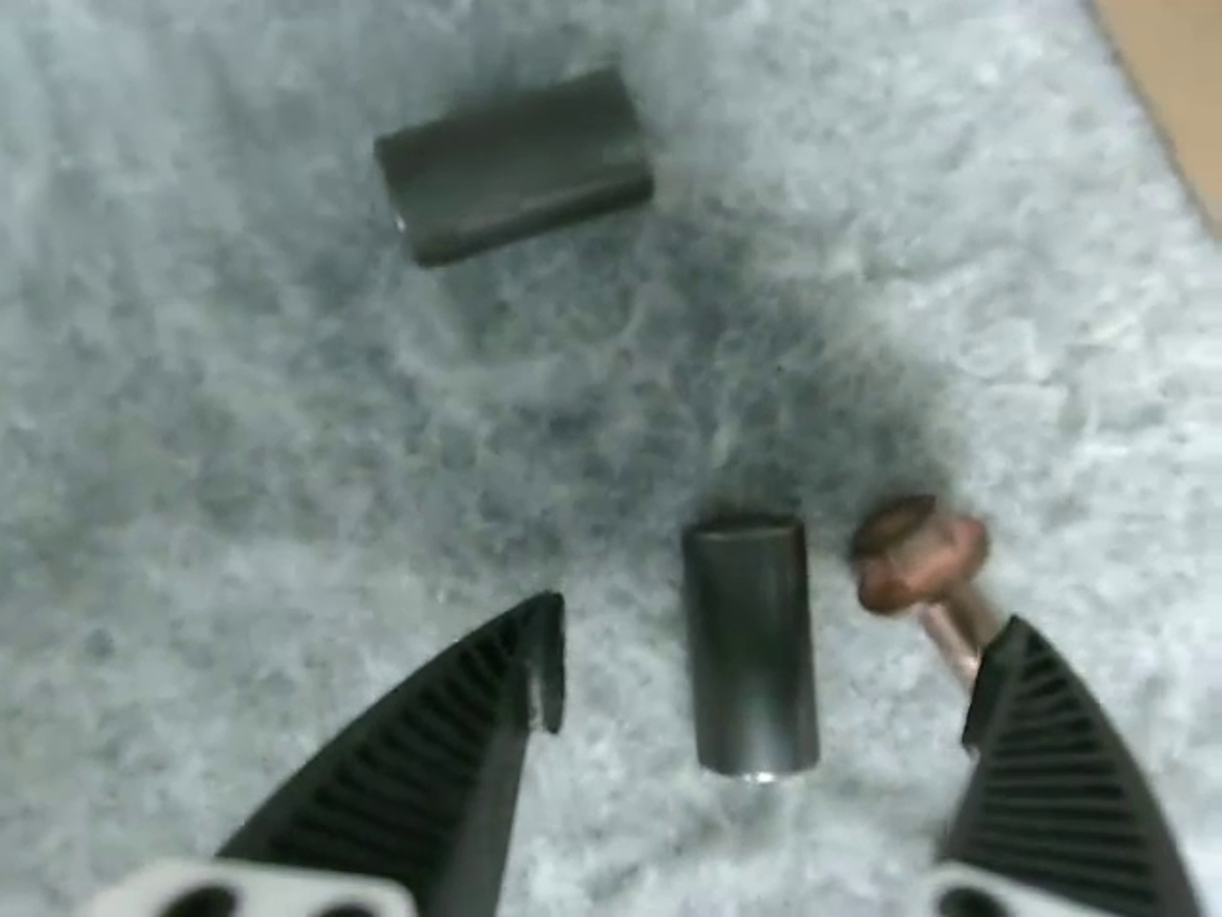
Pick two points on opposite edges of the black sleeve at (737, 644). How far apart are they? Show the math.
True span ≈ 1.7 cm
Edge pixels: (687, 648), (813, 640)
Span in the image = √((813 - 687)² + (648 - 640)²) = 126 px
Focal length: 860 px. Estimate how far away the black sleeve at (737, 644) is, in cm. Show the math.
Distance = focal length × true span / span in the image = 860 × 1.7 / 126 = 11.6 cm
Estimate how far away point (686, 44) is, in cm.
12.7
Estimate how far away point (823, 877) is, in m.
0.13
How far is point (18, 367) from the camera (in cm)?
12.2
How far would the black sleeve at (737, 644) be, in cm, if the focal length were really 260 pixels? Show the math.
Distance = focal length × true span / span in the image = 260 × 1.7 / 126 = 3.5 cm
